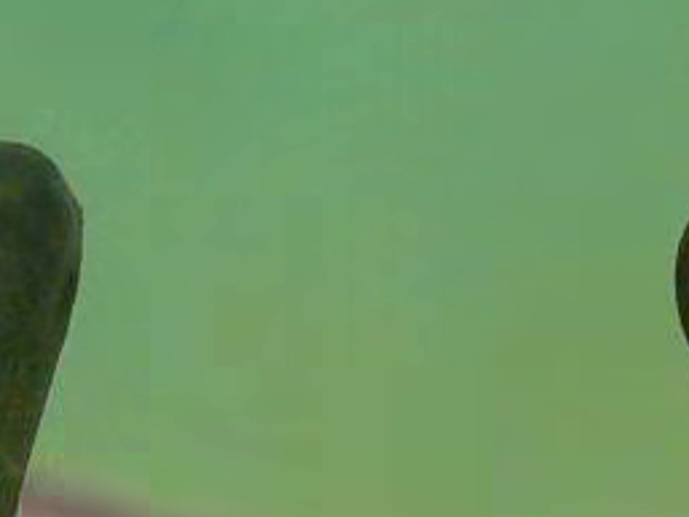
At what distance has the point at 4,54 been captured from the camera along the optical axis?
19.0 cm

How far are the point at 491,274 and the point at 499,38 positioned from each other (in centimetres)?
4.8

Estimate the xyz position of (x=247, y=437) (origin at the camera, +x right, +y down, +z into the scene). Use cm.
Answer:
(-2.2, 3.9, 24.5)

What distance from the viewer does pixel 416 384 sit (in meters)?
0.219

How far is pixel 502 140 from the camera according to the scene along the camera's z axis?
17.8 cm

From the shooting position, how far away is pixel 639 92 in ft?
0.544

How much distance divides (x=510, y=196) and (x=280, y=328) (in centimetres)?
5.9

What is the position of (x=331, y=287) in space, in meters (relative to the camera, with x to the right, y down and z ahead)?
(-0.003, 0.005, 0.208)

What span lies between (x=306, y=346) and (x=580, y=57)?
86 millimetres

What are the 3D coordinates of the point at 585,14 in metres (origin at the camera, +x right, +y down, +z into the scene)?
(0.036, -0.036, 0.160)

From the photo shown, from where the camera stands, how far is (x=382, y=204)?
0.192m

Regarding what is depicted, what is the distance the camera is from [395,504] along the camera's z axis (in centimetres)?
24.8

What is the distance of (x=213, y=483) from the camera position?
260 millimetres

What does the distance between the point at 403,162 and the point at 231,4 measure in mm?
40

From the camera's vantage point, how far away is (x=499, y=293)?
19.8 cm

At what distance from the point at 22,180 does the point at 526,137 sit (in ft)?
0.343

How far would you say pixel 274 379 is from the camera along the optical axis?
0.752 feet

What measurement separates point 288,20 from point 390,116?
24 millimetres
